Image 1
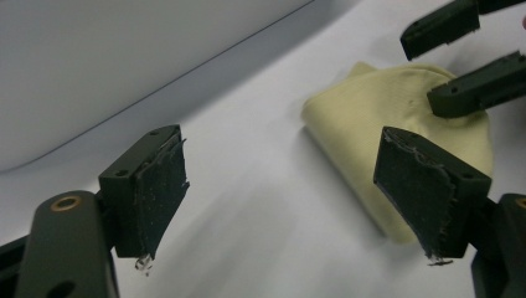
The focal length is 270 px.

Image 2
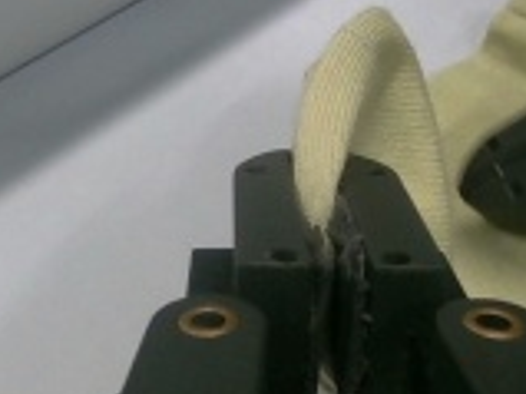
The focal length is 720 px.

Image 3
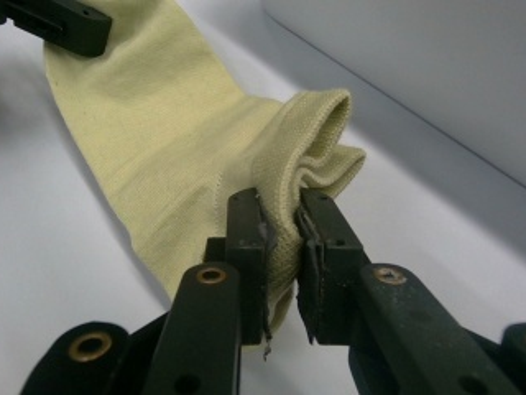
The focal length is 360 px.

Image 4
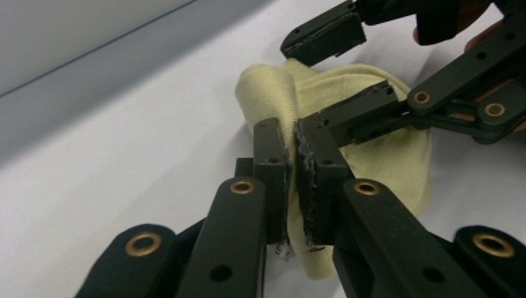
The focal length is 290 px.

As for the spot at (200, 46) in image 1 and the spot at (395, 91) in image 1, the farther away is the spot at (200, 46) in image 1.
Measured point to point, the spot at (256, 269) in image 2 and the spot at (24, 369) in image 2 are 3 inches apart.
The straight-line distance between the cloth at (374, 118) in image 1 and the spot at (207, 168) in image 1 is 3 inches.
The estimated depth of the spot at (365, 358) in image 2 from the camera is 3 inches.
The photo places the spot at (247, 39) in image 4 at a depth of 7 inches.
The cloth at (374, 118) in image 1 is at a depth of 5 inches.
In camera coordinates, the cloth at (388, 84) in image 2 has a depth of 5 inches.
